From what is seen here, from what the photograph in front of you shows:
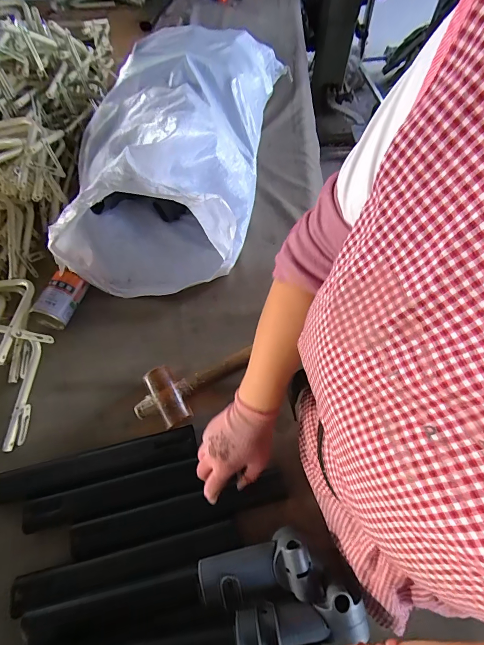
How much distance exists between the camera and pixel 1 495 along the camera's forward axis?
1.707 feet

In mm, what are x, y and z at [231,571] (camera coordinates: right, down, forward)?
(-14, 332, 439)

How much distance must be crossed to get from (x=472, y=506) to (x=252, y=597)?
40.6cm

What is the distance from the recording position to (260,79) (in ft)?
2.700

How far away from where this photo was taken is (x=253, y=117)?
0.756 metres

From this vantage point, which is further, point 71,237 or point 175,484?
point 71,237

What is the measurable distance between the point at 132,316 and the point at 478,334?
1.981 ft

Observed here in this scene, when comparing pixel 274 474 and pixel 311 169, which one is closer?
pixel 274 474

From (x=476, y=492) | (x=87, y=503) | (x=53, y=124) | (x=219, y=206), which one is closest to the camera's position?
(x=476, y=492)

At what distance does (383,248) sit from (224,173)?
50.7 centimetres

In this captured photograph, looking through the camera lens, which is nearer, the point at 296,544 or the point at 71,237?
the point at 296,544

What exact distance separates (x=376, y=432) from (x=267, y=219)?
2.140 ft

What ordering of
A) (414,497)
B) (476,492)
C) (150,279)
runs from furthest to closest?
(150,279)
(414,497)
(476,492)

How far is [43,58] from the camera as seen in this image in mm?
802

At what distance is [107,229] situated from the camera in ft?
2.398

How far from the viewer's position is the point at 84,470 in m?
0.520

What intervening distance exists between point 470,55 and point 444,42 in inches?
0.93

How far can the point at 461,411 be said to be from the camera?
0.543ft

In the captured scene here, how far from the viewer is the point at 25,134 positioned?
2.304 feet

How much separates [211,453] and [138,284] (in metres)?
0.403

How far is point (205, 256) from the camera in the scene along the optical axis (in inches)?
28.89

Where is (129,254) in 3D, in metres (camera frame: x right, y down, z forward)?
(-0.244, -0.148, 0.725)

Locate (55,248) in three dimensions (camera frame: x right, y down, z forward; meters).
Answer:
(-0.342, -0.135, 0.609)
